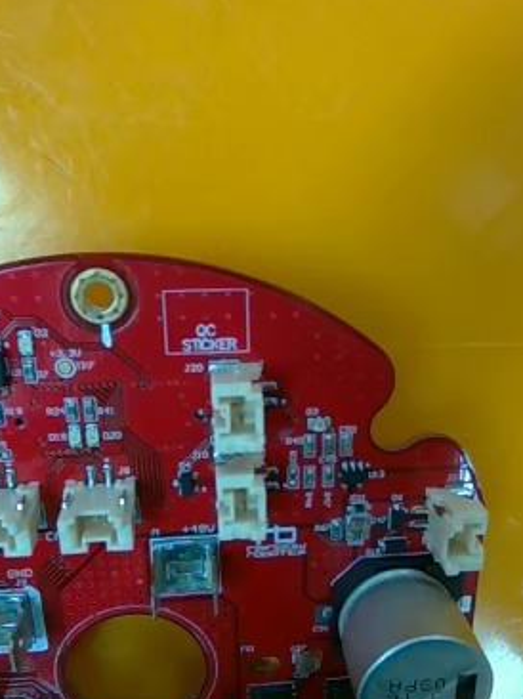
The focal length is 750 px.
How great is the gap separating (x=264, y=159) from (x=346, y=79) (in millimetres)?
14

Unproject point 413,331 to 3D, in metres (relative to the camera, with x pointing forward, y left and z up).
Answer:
(0.102, -0.021, 0.002)

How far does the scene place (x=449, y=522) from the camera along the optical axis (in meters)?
0.089

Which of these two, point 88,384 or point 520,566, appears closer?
point 88,384

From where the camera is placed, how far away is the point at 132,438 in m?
0.087

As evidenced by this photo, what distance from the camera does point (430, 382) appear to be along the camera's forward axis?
0.338ft

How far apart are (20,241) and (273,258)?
0.104 ft

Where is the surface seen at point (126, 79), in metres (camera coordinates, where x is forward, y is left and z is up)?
(0.096, 0.016, 0.032)

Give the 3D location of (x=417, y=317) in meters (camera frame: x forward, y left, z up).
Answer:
(0.102, -0.021, 0.004)

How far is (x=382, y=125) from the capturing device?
0.324 feet

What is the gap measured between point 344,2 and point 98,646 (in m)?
0.088

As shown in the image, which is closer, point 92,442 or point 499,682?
point 92,442

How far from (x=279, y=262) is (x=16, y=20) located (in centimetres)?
4.2

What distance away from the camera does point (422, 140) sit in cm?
9.9

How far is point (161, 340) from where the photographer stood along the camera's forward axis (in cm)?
8.4

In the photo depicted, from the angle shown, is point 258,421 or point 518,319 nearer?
point 258,421

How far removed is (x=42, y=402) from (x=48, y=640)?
0.033 metres

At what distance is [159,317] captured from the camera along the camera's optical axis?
0.084 m

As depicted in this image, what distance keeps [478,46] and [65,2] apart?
0.167 ft

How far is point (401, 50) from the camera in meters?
0.098

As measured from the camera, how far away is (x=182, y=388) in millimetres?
86
